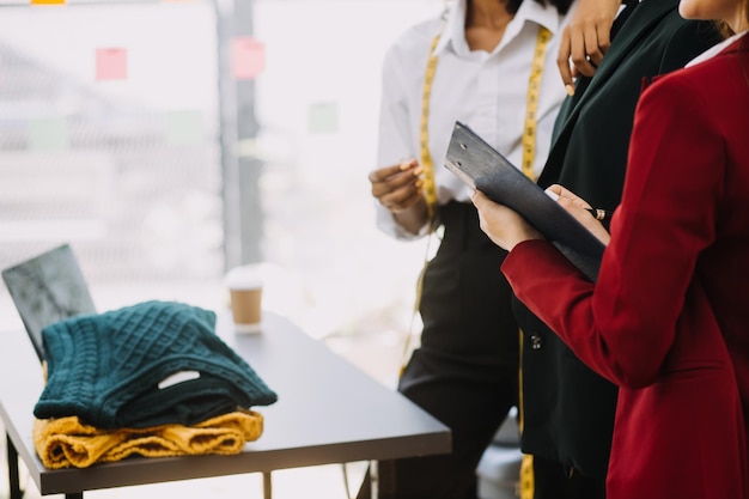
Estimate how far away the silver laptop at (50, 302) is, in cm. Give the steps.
Opposite edges: (2, 271), (43, 360)
True size ≈ 18.8 cm
Size in pixels = √((43 − 2)² + (360 − 271)²) = 98 px
Focal length ≈ 1060 px
Distance from the camera = focal length × true size ÷ size in pixels = 1060 × 18.8 ÷ 98 = 203.3 cm
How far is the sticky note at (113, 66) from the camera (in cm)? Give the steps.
Opposite edges: (111, 47), (111, 80)
True size ≈ 10.0 cm
Size in pixels = 80 − 47 = 33 px
Distance from the camera = focal length × true size ÷ size in pixels = 1060 × 10.0 ÷ 33 = 321.2 cm
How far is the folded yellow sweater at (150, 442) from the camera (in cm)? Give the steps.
Opposite edges: (34, 445), (261, 435)
True size ≈ 32.0 cm
Size in pixels = √((261 − 34)² + (445 − 435)²) = 227 px
Distance from the camera = focal length × true size ÷ size in pixels = 1060 × 32.0 ÷ 227 = 149.4 cm
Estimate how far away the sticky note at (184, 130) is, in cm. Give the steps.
Opposite edges: (165, 127), (204, 127)
True size ≈ 12.2 cm
Size in pixels = 204 − 165 = 39 px
Distance from the camera = focal length × true size ÷ size in pixels = 1060 × 12.2 ÷ 39 = 331.6 cm
